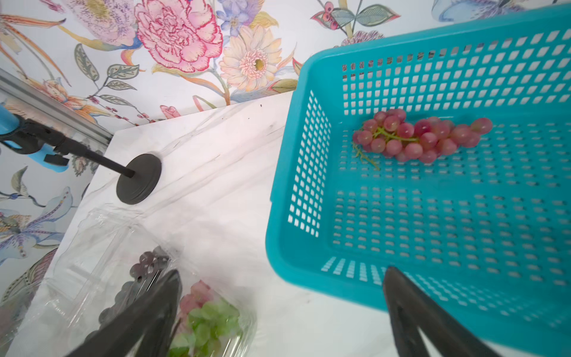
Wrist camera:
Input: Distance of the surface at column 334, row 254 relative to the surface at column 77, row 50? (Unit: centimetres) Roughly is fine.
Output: 56 centimetres.
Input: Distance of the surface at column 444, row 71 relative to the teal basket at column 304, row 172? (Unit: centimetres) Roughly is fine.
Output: 20 centimetres.
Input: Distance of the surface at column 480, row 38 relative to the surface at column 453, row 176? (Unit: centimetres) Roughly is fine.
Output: 14 centimetres.
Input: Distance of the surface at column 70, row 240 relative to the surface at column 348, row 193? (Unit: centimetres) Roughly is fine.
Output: 60 centimetres.
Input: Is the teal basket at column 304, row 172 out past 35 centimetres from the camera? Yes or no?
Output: No.
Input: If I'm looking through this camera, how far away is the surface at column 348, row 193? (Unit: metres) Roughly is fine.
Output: 0.28 metres.
